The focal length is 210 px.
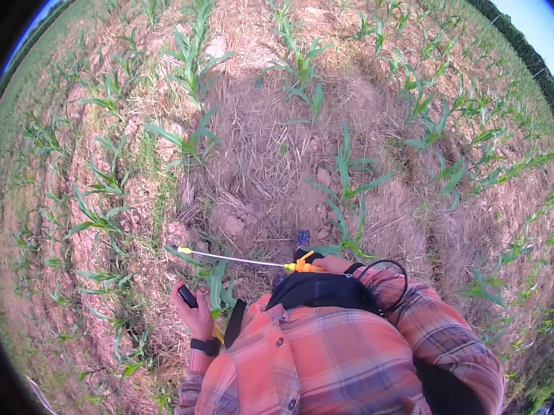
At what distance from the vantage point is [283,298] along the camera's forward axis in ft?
1.213

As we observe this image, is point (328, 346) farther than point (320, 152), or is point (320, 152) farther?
point (320, 152)

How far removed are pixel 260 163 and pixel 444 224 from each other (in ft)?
4.551

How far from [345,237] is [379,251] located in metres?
0.326

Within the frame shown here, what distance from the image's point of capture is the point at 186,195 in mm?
1162

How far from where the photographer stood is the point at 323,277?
0.379 m

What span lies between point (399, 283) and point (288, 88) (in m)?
1.377

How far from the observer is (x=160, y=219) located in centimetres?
117.3

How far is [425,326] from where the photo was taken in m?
0.198

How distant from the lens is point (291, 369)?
0.556ft

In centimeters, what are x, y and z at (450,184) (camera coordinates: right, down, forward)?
(112.1, -16.0, 103.8)

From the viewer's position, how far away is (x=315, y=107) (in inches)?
46.76

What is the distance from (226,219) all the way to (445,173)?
138.2 centimetres

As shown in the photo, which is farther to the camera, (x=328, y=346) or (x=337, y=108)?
(x=337, y=108)

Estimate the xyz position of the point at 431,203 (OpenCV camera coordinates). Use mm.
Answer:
(1054, -34, 1184)

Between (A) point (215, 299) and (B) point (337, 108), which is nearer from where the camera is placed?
(A) point (215, 299)

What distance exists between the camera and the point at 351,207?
1256 millimetres

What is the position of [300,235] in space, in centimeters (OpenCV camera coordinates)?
(13.3, 15.8, 118.4)

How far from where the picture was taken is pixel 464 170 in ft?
3.279

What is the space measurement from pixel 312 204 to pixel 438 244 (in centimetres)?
88.4

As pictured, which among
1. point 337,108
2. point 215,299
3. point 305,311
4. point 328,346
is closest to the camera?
point 328,346

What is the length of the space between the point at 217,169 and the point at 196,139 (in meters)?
0.242

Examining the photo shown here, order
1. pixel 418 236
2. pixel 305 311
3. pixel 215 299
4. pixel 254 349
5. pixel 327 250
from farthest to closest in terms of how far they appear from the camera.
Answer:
1. pixel 418 236
2. pixel 327 250
3. pixel 215 299
4. pixel 305 311
5. pixel 254 349
